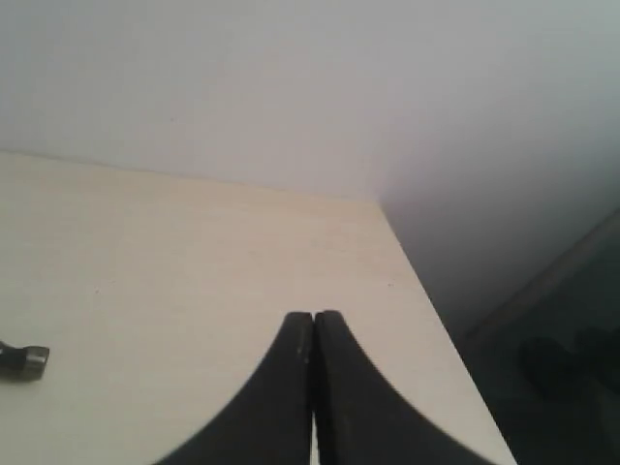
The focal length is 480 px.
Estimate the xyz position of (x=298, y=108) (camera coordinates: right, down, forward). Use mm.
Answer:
(-11, -120, 550)

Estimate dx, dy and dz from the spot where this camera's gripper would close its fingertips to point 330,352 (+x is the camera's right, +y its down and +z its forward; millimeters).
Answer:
(3, -6, -26)

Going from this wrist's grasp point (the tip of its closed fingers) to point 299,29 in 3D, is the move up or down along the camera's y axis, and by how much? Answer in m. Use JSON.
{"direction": "up", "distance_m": 0.215}

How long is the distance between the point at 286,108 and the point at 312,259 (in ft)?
0.590

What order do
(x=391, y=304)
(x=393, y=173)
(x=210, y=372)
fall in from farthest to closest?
1. (x=393, y=173)
2. (x=391, y=304)
3. (x=210, y=372)

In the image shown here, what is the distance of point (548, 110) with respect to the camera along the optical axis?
656mm

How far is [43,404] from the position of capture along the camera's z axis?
0.345 meters

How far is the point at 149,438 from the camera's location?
0.360 m

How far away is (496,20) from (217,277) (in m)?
0.411

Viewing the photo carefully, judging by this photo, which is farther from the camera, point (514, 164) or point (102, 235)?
point (514, 164)

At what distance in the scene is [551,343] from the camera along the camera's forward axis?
43.18 inches

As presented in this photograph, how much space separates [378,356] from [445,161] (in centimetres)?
31.0

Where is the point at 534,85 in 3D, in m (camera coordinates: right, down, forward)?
(0.287, -0.162, 0.613)

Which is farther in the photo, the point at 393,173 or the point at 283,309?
the point at 393,173

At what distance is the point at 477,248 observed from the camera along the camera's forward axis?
870mm

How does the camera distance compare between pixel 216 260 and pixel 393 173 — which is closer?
pixel 216 260

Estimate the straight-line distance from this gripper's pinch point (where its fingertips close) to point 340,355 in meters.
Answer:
0.028

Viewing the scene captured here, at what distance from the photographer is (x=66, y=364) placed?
0.371 meters

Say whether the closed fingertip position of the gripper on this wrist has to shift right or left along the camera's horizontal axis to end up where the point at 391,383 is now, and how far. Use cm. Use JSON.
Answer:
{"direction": "right", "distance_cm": 8.1}

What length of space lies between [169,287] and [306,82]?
26.0cm

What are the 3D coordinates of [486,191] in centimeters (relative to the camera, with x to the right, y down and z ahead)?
(28.1, -3.5, 75.6)

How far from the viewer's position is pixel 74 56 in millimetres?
437

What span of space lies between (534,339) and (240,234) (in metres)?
0.878

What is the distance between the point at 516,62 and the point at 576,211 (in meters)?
0.419

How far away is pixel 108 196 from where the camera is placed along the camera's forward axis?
51.5cm

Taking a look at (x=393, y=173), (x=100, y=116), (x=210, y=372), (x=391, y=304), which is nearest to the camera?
(x=210, y=372)

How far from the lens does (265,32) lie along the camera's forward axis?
467mm
